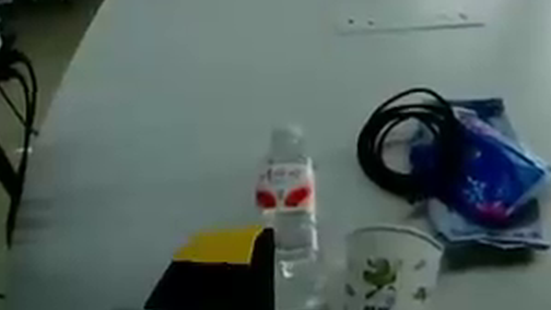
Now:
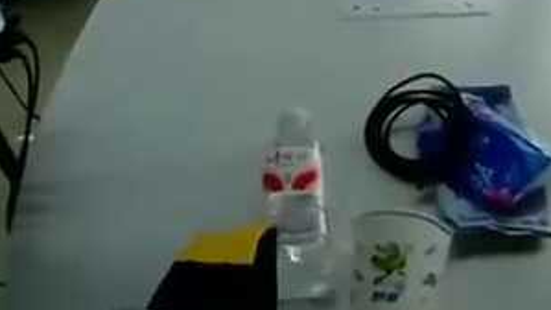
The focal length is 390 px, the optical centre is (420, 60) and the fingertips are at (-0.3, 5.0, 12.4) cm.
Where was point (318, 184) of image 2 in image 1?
[310, 200]
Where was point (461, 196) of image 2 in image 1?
[453, 210]
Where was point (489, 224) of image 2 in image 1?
[481, 237]
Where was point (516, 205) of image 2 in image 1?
[509, 218]
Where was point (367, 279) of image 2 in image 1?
[359, 294]
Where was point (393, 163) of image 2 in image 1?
[385, 177]
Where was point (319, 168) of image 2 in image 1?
[312, 185]
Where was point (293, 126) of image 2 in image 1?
[287, 143]
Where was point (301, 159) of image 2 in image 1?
[293, 176]
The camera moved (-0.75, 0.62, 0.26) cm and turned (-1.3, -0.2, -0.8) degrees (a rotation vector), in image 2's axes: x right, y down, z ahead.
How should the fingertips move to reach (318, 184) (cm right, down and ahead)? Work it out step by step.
Same point in image 1: (310, 200)
Lens distortion: too large to triangulate
Estimated depth ≈ 27.1 cm
Right of the camera ≈ -7.6 cm
Down from the camera ≈ 9.1 cm
Offset = (right, down, depth) - fingertips = (-7.6, 9.1, 27.1) - (-0.3, 5.0, 12.4) = (-7.3, 4.1, 14.7) cm
Is that point where the fingertips would close? no
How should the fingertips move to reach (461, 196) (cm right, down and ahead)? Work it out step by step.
Same point in image 1: (453, 210)
Lens distortion: small
Without the rotation = (453, 210) rotated by (1.3, 0.2, 0.8) degrees = (452, 200)
Disparity in x = 452 - 461 = -9 px, too small to triangulate
Estimated depth ≈ 34.1 cm
Right of the camera ≈ 3.7 cm
Down from the camera ≈ 12.4 cm
Offset = (right, down, depth) - fingertips = (3.7, 12.4, 34.1) - (-0.3, 5.0, 12.4) = (4.0, 7.4, 21.7) cm
Is that point where the fingertips would close? no
